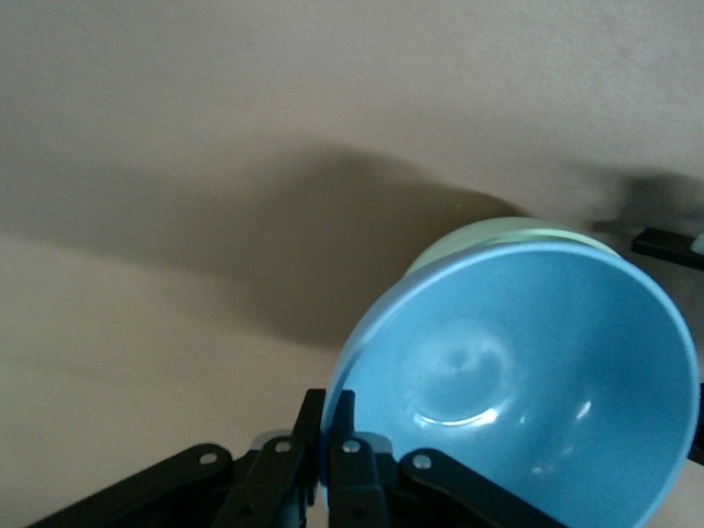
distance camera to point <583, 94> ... 21.3 centimeters
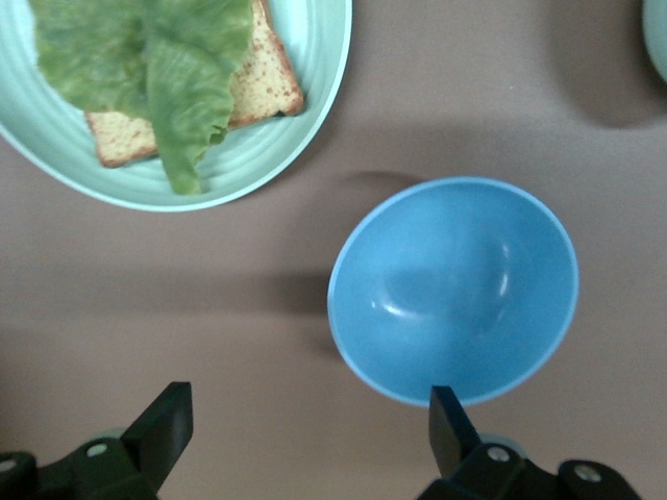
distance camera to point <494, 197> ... 21.4 centimeters
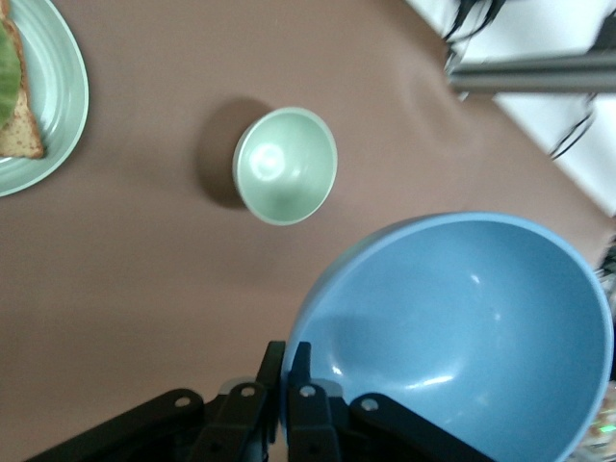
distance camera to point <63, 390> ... 41.4 centimeters
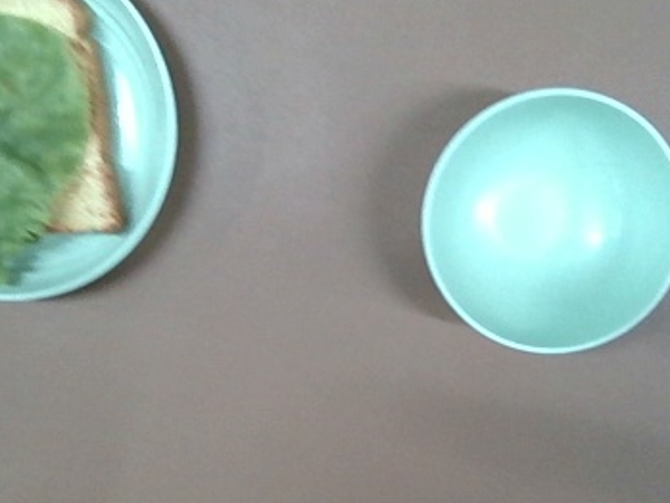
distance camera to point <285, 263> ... 44.4 centimeters
